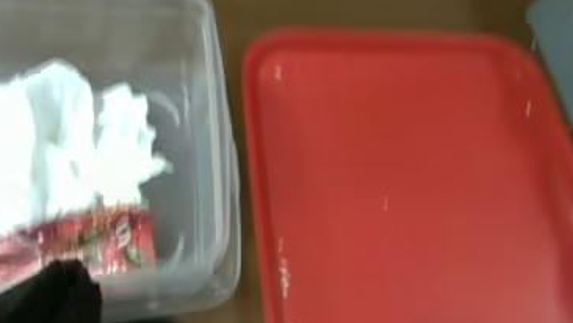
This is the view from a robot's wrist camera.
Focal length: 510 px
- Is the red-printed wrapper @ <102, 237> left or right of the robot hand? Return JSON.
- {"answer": "left"}
